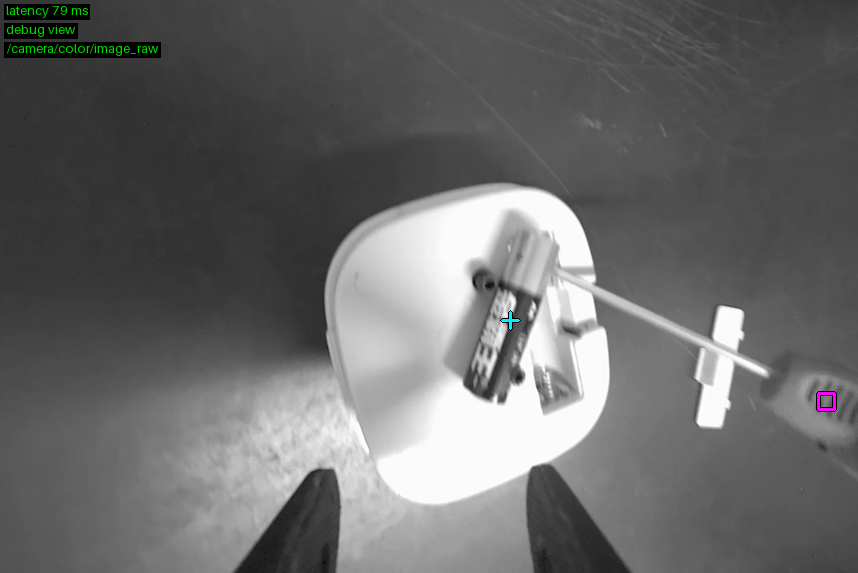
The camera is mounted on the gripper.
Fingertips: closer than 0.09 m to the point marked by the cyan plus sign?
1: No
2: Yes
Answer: 2
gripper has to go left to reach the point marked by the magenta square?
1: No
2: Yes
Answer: 1
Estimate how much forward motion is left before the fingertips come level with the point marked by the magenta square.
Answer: 0.009 m
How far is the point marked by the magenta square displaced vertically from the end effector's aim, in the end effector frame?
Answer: 0.011 m up
